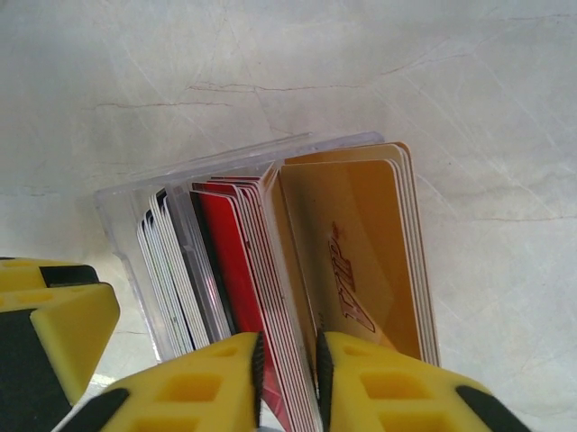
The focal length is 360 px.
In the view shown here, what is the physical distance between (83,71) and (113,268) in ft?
0.320

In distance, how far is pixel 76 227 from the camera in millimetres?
184

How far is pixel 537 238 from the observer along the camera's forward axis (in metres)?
0.146

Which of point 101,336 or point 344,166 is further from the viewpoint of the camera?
point 101,336

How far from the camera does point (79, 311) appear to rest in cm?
12.0

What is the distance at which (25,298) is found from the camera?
4.54 inches

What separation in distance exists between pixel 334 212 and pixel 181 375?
5.6 centimetres

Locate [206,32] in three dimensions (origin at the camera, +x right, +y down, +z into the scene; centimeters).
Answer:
(-3.3, -7.7, 14.7)

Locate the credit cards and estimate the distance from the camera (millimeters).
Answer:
(233, 270), 103 millimeters

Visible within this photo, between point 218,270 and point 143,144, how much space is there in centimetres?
8.6

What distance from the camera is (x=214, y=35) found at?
147mm

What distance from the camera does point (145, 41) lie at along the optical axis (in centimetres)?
15.2

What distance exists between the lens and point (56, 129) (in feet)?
0.560

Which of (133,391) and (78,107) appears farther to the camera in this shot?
(78,107)

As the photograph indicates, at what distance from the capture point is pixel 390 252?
0.280 feet

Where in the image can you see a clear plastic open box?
(125,225)

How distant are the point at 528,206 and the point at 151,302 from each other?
0.183 metres

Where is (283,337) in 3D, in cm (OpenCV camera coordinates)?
(0.0, 3.3, 9.7)

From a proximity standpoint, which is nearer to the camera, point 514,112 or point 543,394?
point 514,112
